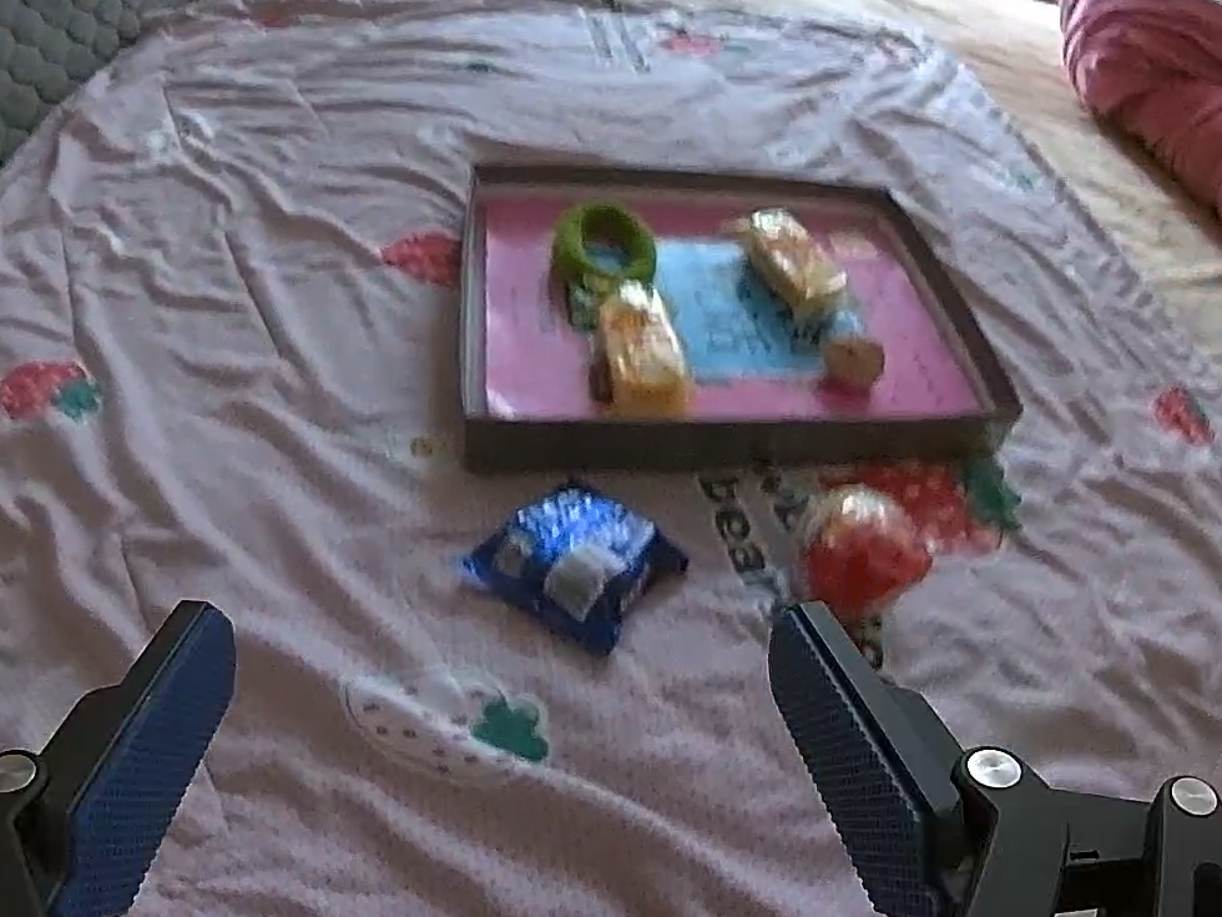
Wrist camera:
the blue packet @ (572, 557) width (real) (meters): 0.061
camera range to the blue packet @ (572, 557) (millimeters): 303
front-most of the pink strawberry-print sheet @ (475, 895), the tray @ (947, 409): pink strawberry-print sheet
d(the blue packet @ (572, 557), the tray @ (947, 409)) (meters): 0.248
